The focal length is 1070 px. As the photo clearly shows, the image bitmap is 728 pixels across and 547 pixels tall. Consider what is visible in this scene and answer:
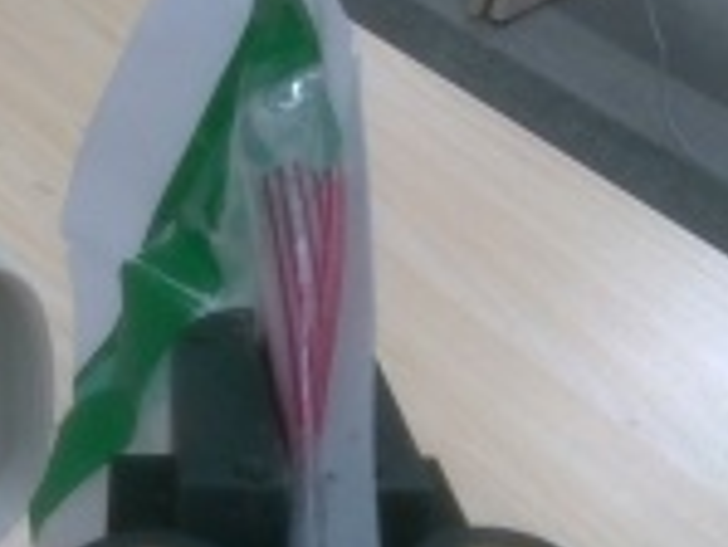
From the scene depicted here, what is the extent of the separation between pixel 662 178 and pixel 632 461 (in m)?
1.46

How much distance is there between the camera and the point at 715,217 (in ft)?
5.70

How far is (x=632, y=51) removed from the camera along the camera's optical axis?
2.03 metres

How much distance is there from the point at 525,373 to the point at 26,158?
21.2cm

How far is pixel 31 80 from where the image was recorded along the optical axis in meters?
0.46

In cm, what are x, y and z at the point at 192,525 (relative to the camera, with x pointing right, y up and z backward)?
(-1.3, -1.9, -7.9)

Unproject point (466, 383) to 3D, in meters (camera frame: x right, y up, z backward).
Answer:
(0.034, -0.040, -0.392)

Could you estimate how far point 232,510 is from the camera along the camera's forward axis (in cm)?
7.8

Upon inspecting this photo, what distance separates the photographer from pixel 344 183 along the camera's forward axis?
0.10 m

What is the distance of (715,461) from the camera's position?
0.40 meters

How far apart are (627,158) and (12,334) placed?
171.0 cm

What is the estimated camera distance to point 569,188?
492 mm

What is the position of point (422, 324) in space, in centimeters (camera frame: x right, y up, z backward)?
(2.0, -1.9, -40.8)

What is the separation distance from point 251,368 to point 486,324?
32.5cm

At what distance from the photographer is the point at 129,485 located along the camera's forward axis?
8.4 cm

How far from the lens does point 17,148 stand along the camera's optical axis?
422mm
